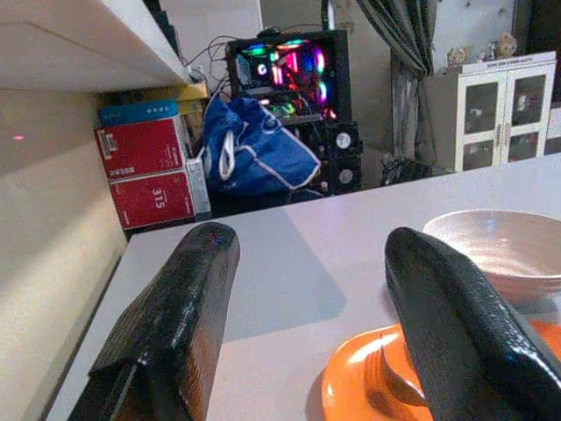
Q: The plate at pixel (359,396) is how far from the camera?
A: 10.7 in.
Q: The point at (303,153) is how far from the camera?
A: 34.2 in.
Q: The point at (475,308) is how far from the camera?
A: 2.5 in.
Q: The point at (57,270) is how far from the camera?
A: 17.1 in.
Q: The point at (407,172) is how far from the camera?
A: 37.0 in.
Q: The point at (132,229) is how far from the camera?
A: 29.2 in.
